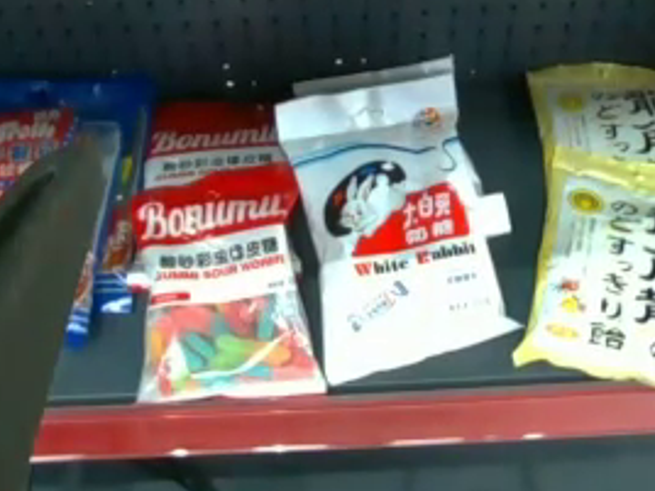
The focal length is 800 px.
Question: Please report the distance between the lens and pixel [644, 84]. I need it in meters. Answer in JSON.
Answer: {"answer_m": 0.664}

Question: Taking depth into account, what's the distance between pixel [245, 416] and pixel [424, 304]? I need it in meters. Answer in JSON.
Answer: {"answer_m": 0.142}

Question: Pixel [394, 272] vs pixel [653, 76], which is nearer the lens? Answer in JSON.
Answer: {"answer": "pixel [394, 272]"}

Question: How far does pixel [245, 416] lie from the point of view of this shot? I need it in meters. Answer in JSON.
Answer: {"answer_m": 0.549}

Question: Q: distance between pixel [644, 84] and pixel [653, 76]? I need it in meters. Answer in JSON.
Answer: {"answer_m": 0.013}

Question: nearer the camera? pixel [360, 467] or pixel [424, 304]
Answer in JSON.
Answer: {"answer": "pixel [424, 304]"}

